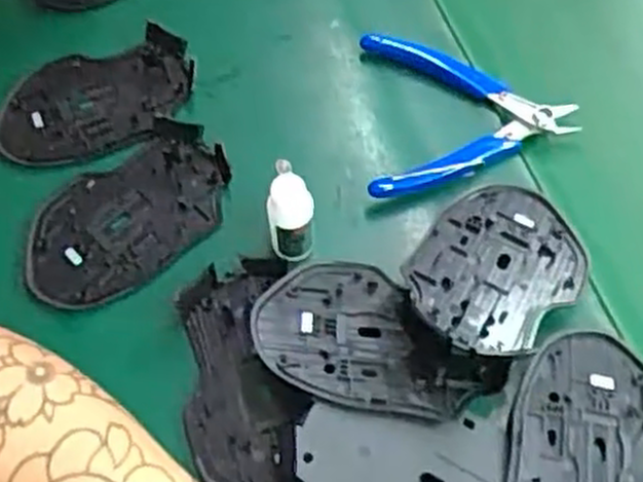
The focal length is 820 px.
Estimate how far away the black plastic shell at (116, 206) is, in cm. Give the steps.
Opposite edges: (29, 292), (224, 149)
Actual size across the line of sight: about 12.7 cm
Apparent size = sqrt((224 - 29)^2 + (292 - 149)^2) = 242 px
Distance = focal length * actual size / apparent size = 820 * 12.7 / 242 = 43.0 cm
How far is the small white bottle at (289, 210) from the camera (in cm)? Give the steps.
Opposite edges: (288, 161), (288, 262)
Actual size across the line of sight: about 4.8 cm
Apparent size = 262 - 161 = 101 px
Distance = focal length * actual size / apparent size = 820 * 4.8 / 101 = 39.0 cm
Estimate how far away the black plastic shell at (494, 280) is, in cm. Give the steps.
Opposite edges: (553, 206), (438, 333)
Actual size across the line of sight: about 8.3 cm
Apparent size = sqrt((553 - 438)^2 + (333 - 206)^2) = 171 px
Distance = focal length * actual size / apparent size = 820 * 8.3 / 171 = 39.8 cm
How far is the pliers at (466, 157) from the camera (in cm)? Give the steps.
Opposite edges: (360, 40), (580, 129)
Actual size across the line of sight: about 13.3 cm
Apparent size = sqrt((580 - 360)^2 + (129 - 40)^2) = 237 px
Distance = focal length * actual size / apparent size = 820 * 13.3 / 237 = 46.0 cm
